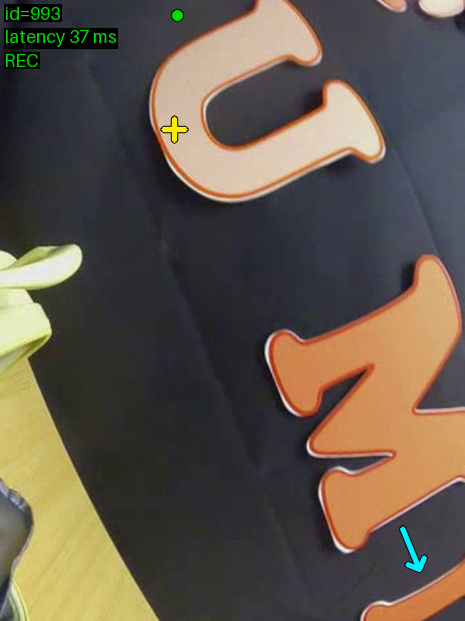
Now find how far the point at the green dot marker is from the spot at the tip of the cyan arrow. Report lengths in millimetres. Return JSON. {"estimate_mm": 1078}
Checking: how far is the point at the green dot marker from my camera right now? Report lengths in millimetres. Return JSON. {"estimate_mm": 567}
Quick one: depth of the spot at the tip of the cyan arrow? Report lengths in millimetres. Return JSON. {"estimate_mm": 607}
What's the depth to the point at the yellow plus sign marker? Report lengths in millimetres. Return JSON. {"estimate_mm": 574}
